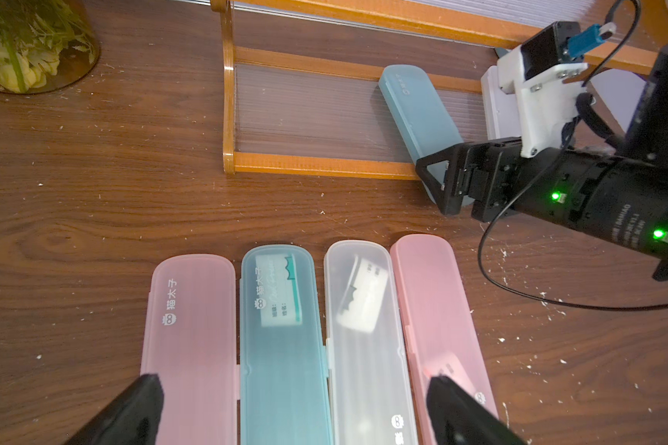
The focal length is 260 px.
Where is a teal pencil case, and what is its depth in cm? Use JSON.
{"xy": [285, 409], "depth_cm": 21.7}
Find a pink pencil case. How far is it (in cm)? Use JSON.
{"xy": [442, 343], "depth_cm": 26.1}
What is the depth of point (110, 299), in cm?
23.9
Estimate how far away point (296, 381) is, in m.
0.226
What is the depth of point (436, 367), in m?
0.251
